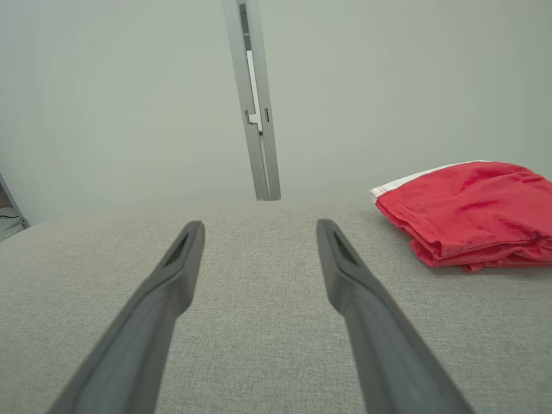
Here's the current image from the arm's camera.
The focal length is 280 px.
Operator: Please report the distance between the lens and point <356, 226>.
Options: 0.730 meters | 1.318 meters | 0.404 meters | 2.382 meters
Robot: 0.404 meters
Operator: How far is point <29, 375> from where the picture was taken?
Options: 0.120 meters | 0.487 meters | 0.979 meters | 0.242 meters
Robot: 0.242 meters
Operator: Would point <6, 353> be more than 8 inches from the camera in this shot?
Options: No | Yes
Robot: Yes
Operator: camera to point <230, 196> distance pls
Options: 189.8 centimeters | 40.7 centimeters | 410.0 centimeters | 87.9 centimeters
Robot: 87.9 centimeters
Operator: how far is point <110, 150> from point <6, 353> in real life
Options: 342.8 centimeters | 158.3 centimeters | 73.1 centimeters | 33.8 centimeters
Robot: 73.1 centimeters
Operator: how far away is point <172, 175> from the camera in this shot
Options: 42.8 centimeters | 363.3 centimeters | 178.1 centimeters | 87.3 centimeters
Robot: 87.3 centimeters
